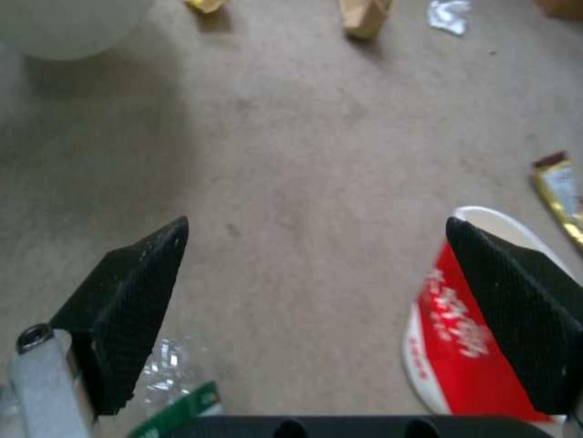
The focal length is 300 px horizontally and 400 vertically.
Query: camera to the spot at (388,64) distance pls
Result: 47.4 centimetres.
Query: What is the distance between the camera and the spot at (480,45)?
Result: 61.0 centimetres.
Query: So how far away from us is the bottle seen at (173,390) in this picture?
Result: 19.8 centimetres.
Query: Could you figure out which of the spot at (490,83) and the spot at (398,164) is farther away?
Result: The spot at (490,83).
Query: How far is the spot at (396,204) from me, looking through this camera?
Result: 33.5 centimetres.
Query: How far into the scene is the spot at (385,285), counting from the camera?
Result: 28.3 centimetres.
